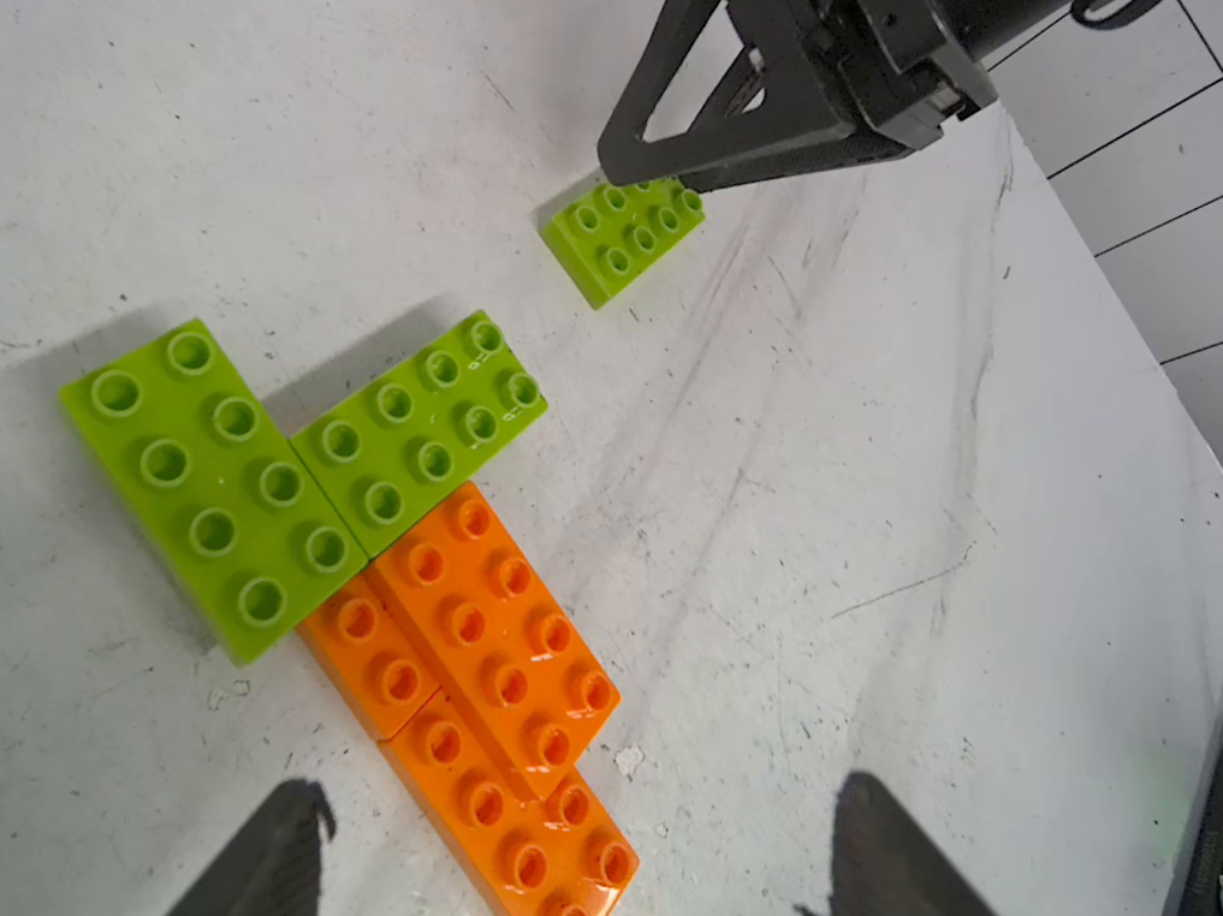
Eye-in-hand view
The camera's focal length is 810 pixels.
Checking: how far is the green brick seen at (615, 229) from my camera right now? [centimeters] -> 27.3 cm
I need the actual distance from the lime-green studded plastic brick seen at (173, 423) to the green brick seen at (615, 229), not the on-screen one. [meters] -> 0.156 m
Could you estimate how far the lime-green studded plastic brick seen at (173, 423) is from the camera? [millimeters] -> 166 mm
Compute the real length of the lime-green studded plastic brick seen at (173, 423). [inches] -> 2.4 in
